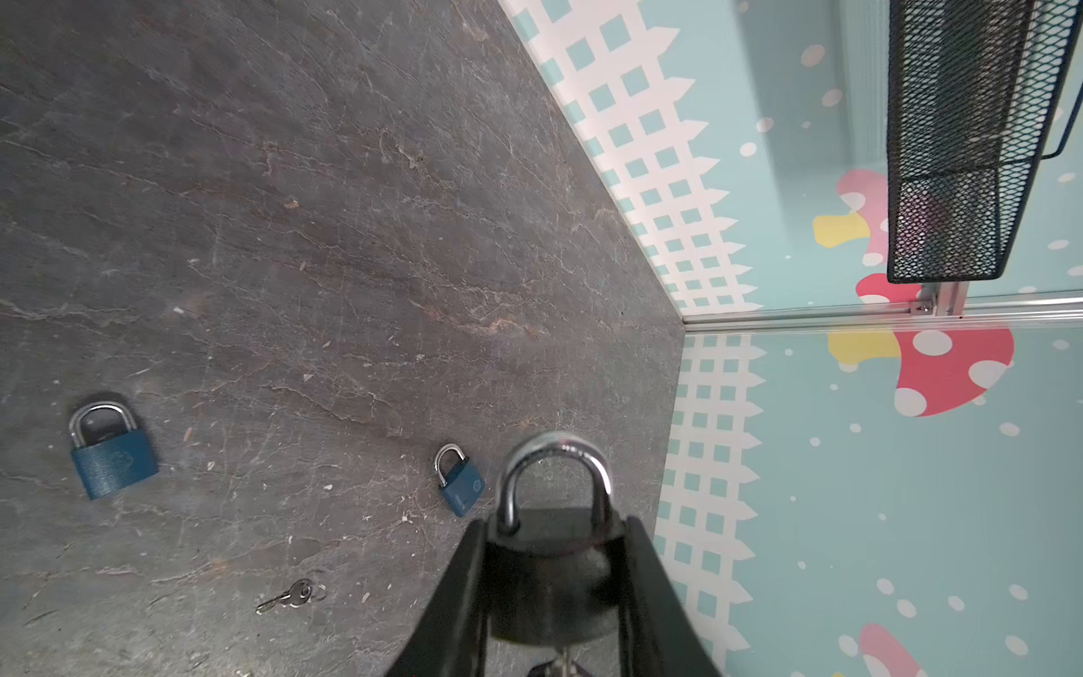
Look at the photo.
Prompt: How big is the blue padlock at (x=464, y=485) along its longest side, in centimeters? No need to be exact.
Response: 6 cm

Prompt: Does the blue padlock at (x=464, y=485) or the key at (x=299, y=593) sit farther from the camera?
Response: the blue padlock

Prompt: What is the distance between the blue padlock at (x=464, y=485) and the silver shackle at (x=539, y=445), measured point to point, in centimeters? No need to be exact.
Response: 30 cm

